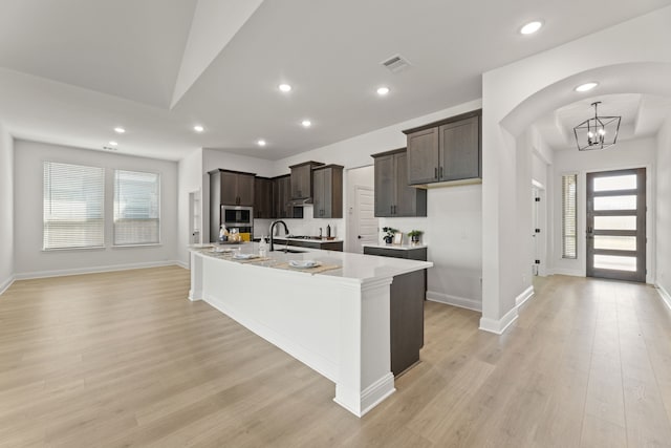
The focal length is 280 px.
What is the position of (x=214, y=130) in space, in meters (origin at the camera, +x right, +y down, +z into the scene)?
(-2.25, -1.73, 5.14)

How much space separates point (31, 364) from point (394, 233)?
4508 millimetres

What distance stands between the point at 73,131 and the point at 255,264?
18.2 ft

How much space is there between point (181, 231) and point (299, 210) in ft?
11.5

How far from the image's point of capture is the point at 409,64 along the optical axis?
9.55 feet

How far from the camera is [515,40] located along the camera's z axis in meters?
2.51

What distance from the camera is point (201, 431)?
1.63 m

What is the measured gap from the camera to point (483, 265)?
3.16 meters

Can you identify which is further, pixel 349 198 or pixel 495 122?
pixel 349 198

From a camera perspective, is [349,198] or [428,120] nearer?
[428,120]

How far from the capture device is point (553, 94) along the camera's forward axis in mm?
2846

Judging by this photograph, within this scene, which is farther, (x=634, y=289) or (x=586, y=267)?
(x=586, y=267)

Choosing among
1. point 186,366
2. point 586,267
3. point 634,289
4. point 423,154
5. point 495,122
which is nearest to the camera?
point 186,366

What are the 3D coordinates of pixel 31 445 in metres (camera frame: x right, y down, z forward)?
(-1.68, 1.22, 1.53)

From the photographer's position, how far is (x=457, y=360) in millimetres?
2453

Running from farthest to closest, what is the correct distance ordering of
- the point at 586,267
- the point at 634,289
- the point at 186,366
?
the point at 586,267, the point at 634,289, the point at 186,366

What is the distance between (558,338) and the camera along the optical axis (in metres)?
2.90

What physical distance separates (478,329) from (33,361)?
4364 millimetres

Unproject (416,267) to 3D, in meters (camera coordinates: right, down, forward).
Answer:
(0.66, 0.35, 2.23)

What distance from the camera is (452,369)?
229 cm

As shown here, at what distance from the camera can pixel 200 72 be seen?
10.1 feet

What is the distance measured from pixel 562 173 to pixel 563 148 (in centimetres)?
56

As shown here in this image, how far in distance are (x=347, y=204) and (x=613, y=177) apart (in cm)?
556
